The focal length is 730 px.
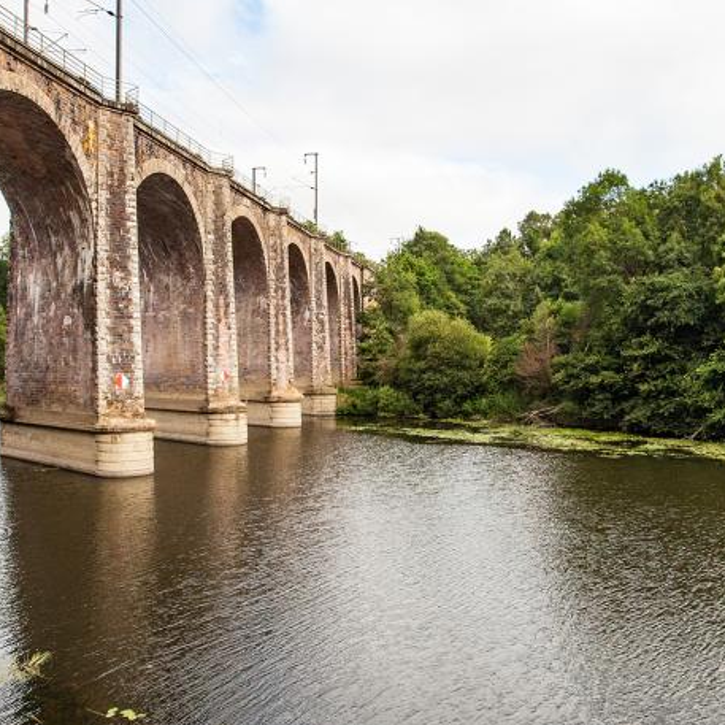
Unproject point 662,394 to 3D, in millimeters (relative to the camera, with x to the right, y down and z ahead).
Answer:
(13990, 1480, 33657)

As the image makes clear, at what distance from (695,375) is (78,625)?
95.2 feet

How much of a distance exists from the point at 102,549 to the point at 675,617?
1042cm

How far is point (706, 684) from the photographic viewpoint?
853cm

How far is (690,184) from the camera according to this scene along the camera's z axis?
3612 cm

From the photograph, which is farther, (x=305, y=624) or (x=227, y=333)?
(x=227, y=333)

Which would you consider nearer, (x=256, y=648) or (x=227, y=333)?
(x=256, y=648)

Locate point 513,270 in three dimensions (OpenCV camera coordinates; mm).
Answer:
(12091, -7364, 58273)

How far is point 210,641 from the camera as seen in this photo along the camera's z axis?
9.78 meters

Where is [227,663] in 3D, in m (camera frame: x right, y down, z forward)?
(-1.66, 3.73, 9.08)

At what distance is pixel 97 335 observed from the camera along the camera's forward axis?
2261 cm

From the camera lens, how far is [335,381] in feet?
181

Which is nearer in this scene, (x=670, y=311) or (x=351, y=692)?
(x=351, y=692)

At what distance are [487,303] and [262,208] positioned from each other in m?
24.6

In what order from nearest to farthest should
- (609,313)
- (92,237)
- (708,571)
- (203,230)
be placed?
(708,571) < (92,237) < (203,230) < (609,313)

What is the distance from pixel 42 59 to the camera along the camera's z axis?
1964cm

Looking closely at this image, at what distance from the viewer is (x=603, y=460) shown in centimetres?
2662

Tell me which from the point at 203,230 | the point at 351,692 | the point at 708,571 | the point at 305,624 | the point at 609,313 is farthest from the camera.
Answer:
the point at 609,313

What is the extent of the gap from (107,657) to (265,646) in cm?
196

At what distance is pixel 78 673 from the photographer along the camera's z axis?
28.8ft

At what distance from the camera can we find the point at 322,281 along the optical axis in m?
49.3

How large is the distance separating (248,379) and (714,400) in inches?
900

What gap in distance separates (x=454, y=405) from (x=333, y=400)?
8246mm
